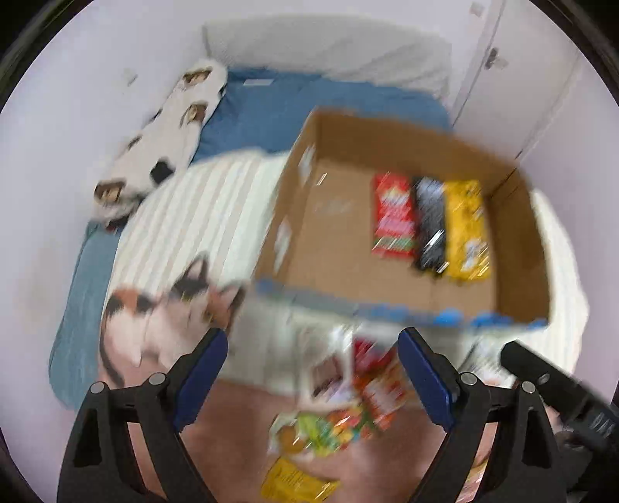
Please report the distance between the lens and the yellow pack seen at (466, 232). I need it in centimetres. 30 cm
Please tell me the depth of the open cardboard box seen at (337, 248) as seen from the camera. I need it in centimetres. 31 cm
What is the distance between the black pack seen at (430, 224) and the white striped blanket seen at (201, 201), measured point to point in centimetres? 34 cm
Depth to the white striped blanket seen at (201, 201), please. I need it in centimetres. 33 cm
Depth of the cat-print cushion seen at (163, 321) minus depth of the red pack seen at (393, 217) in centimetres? -6 cm
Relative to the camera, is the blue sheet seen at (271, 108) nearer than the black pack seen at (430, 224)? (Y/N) N
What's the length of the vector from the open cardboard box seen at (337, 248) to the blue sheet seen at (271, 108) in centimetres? 100 cm
